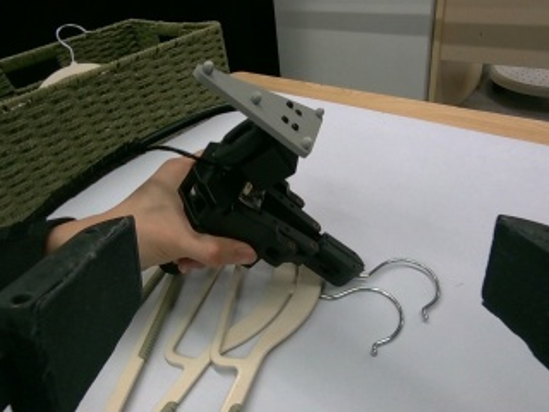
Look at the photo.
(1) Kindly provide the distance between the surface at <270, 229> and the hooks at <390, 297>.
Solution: I'd say 102 mm.
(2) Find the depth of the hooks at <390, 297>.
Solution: About 261 mm from the camera.
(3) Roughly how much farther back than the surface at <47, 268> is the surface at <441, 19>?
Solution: The surface at <441, 19> sits 1275 mm further back.
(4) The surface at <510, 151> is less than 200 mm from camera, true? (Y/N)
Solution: N.
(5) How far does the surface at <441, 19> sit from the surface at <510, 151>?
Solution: It's about 1206 mm.
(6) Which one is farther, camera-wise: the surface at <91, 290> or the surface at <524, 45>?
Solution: The surface at <524, 45>, by depth.
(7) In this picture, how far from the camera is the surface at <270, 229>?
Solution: The depth is 233 mm.
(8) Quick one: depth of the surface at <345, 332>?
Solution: Estimated at 246 mm.
